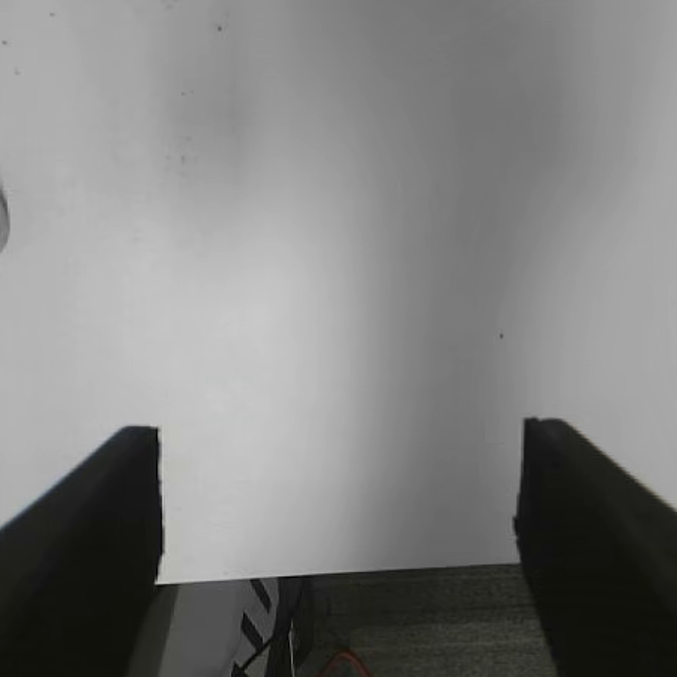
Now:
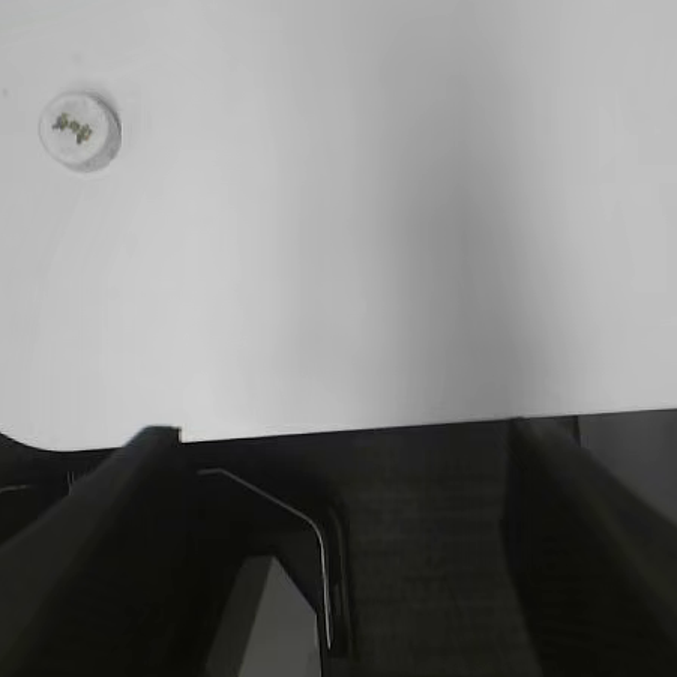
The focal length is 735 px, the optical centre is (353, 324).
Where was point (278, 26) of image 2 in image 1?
[251, 50]
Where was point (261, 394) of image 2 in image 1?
[237, 535]
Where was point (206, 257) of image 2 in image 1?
[155, 382]
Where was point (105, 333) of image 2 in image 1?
[26, 471]
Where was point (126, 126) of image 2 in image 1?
[15, 200]
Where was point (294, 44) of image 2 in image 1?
[278, 81]
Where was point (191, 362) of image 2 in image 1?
hidden
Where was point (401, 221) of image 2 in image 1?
[427, 342]
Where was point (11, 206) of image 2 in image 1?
out of view
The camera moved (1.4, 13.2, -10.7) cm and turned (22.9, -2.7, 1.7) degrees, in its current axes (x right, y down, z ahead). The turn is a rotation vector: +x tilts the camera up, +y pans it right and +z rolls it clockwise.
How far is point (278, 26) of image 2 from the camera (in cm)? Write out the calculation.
Match in image 1: (251, 50)
Lens distortion: small
Corrected for the turn = (251, 50) rotated by (-22.9, 2.7, -1.7) degrees = (288, 359)
Disparity in y = 359 − 26 = 333 px
Pixels from centre = 359 − 324 = 35 px
Depth = (focal length × move down − pixels from centre × move ahead) / disparity = (735 × 13.2 − 35 × (-10.7)) / 333 = (9702 − (-374.5)) / 333 = 10076.5 / 333 = 30.3 cm
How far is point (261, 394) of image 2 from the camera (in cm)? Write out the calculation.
Match in image 1: (237, 535)
Lens distortion: small
Corrected for the turn = (237, 535) rotated by (-22.9, 2.7, -1.7) degrees = (263, 918)
Disparity in y = 918 − 394 = 524 px
Pixels from centre = 918 − 324 = 594 px
Depth = (focal length × move down − pixels from centre × move ahead) / disparity = (735 × 13.2 − 594 × (-10.7)) / 524 = (9702 − (-6355.8)) / 524 = 16057.8 / 524 = 30.6 cm
